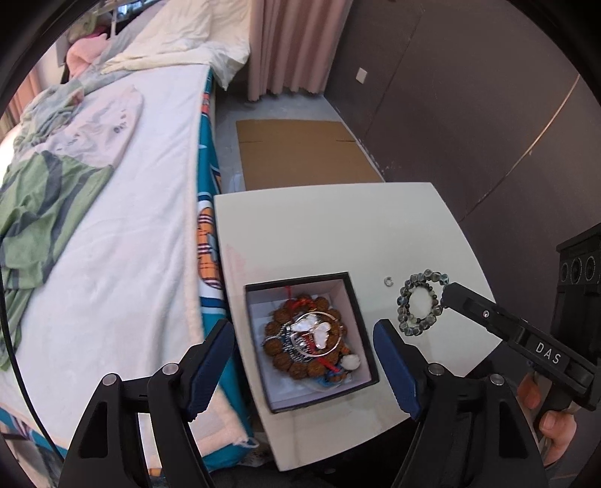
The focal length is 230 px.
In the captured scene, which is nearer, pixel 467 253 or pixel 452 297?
pixel 452 297

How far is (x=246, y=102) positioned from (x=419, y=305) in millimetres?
1593

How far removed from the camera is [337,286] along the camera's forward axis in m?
0.241

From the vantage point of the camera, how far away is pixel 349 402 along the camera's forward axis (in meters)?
0.223

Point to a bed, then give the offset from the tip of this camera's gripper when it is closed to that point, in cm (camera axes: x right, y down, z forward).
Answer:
(124, 210), offset (-27.0, -11.1, 13.9)

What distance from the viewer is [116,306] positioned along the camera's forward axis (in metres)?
0.211

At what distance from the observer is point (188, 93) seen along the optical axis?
467 mm

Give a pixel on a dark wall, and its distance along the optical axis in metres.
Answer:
[470,113], 0.536 metres

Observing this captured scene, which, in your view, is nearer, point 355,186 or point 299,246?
point 299,246

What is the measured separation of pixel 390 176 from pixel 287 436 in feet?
3.840

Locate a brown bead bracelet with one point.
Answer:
[274,347]

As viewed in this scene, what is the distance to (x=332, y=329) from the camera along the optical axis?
238 millimetres

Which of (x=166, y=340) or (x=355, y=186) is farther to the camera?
(x=355, y=186)

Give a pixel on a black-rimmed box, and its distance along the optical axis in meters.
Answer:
[352, 317], 0.225 meters

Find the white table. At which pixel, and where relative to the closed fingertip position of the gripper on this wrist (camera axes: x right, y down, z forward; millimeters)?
[338, 233], offset (52, -74, 198)

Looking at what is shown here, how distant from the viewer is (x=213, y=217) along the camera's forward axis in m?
0.316

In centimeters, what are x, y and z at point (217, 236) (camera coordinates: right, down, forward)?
(-11.8, -3.4, 30.7)

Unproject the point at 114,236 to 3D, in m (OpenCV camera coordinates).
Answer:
(-0.268, -0.035, 0.248)

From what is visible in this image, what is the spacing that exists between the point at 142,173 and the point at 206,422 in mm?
385

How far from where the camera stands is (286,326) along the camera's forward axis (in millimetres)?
232

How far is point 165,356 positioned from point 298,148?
1.147m

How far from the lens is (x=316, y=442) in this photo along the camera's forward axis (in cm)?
19.4
